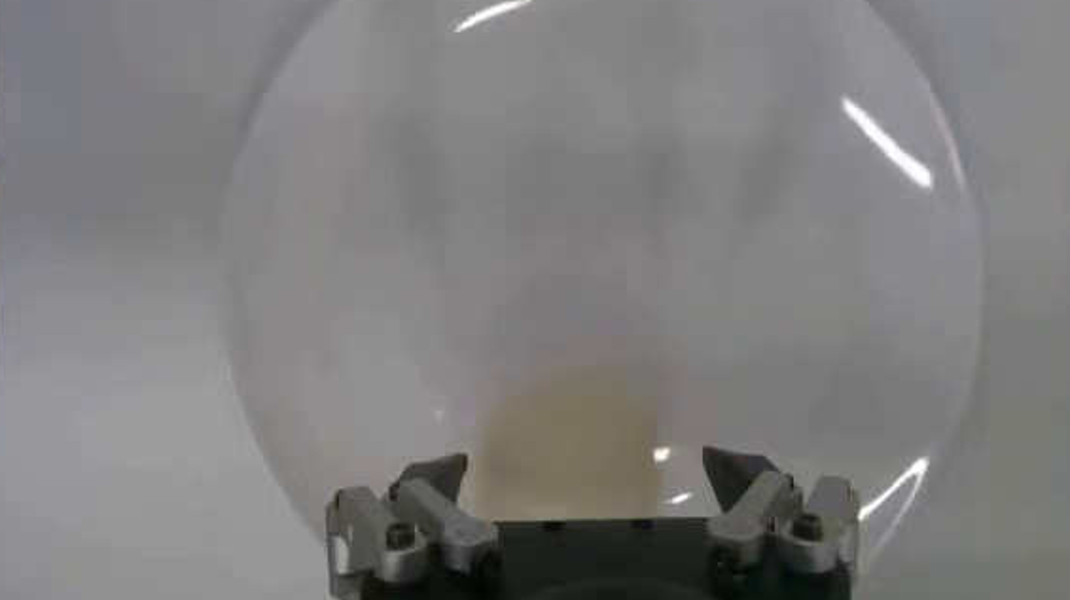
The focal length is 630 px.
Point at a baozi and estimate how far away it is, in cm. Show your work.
Position in the image: (576, 445)
Opposite edges: (480, 444), (654, 444)
Size in pixels = 654 - 480 = 174 px
Real size ≈ 7.7 cm
Distance from the camera = focal length × real size / size in pixels = 630 × 7.7 / 174 = 27.9 cm
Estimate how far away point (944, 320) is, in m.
0.281
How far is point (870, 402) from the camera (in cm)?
28.4
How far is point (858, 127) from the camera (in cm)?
27.7
